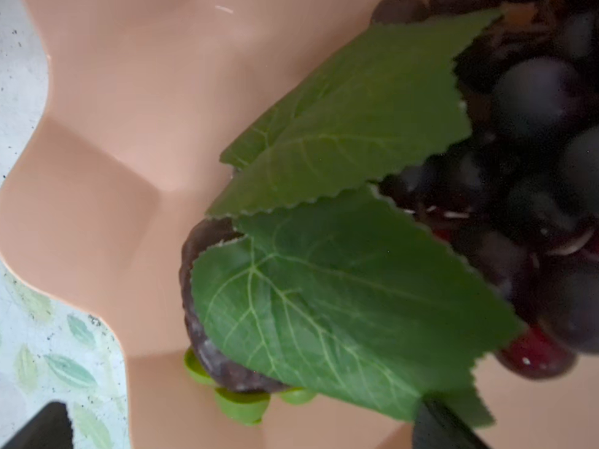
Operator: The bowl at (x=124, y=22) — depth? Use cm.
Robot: 11.5
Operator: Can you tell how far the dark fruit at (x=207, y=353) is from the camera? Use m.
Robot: 0.124
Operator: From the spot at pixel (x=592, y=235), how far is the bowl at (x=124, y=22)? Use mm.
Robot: 129
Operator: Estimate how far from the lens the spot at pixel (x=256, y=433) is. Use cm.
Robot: 16.3
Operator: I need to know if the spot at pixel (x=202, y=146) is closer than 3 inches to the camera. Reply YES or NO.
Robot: NO
